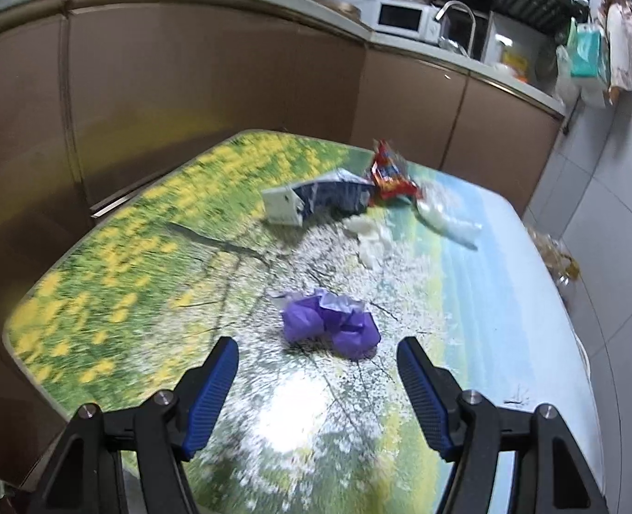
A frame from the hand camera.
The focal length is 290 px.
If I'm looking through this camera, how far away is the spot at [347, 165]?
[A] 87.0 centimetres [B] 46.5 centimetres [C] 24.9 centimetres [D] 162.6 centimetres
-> B
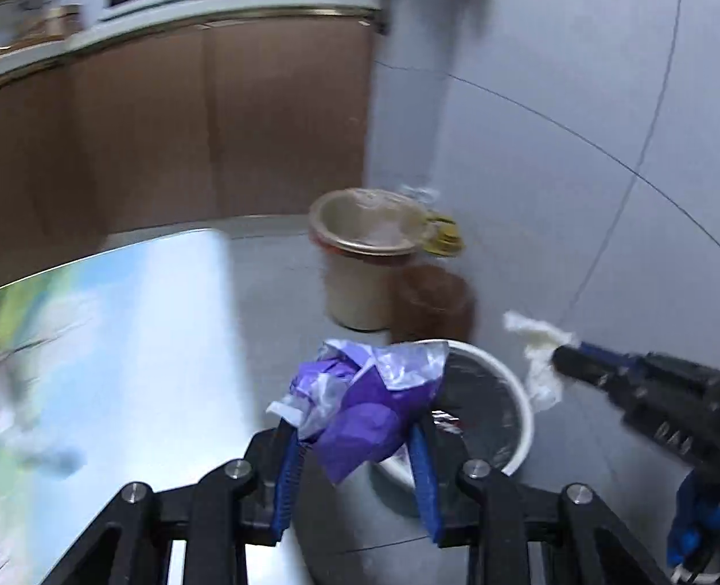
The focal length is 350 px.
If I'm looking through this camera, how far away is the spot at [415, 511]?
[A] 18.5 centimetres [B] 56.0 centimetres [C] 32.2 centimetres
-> B
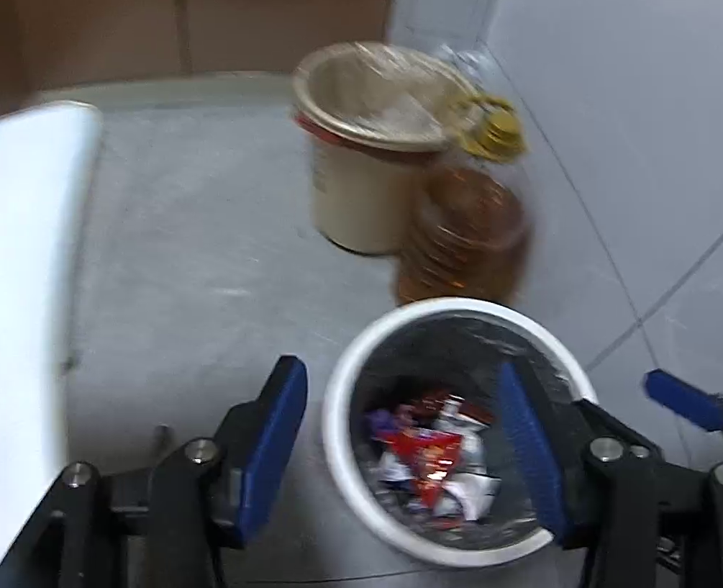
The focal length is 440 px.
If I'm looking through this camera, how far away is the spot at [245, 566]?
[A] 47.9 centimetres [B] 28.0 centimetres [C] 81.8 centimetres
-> A
